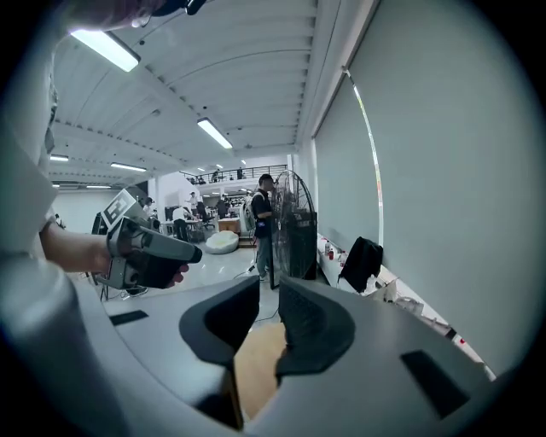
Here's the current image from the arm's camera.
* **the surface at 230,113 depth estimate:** 2.09 meters
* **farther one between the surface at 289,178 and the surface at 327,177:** the surface at 327,177
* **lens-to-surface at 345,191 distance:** 1.61 meters
